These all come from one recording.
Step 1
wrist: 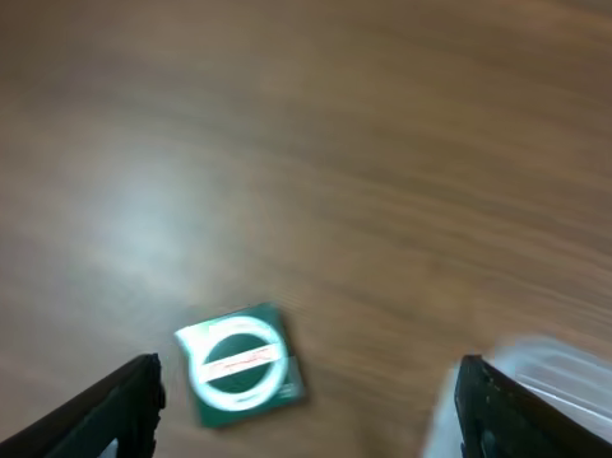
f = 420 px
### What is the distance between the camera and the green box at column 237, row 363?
25.9 cm

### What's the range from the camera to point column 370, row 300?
29.6 cm

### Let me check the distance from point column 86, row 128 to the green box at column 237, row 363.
23.0 cm

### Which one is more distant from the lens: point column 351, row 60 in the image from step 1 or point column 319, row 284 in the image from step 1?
Point column 351, row 60 in the image from step 1

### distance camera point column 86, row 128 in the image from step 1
34.0 cm

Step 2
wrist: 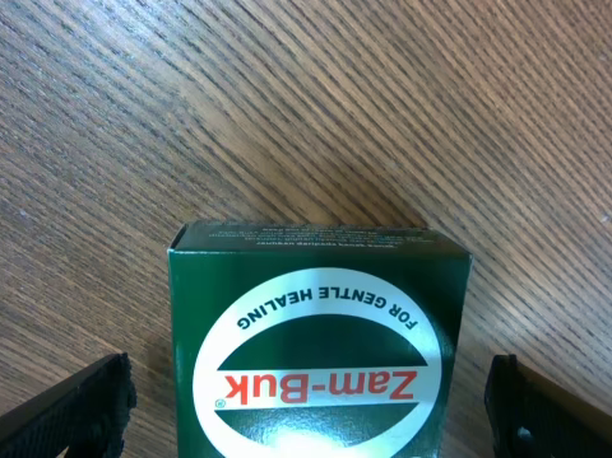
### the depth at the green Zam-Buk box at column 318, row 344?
8.9 cm

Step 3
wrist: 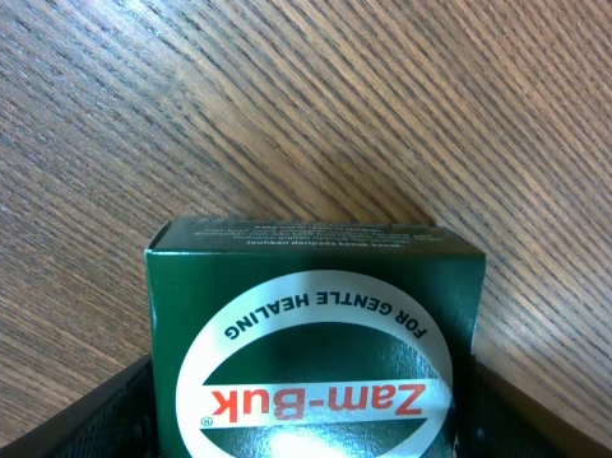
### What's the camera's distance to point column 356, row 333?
7.9 cm

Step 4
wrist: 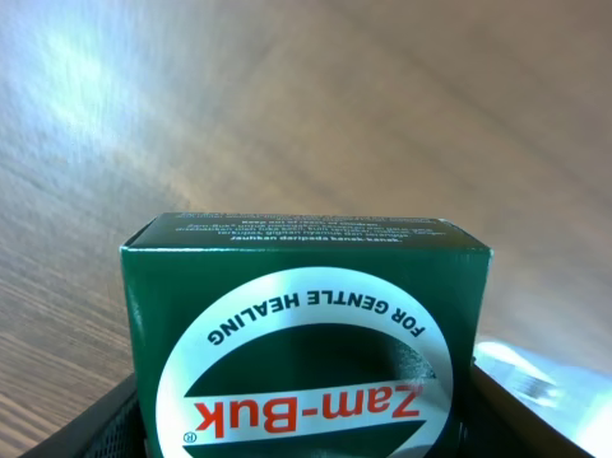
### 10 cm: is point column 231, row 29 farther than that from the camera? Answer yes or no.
Yes

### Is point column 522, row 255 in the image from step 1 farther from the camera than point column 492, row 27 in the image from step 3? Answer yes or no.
Yes

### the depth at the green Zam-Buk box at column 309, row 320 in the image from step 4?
6.9 cm

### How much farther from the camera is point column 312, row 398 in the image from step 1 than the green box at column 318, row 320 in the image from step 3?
19.8 cm

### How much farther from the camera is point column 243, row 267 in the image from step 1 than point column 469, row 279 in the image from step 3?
22.4 cm

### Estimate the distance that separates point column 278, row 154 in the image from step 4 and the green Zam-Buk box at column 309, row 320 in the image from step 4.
16.5 cm

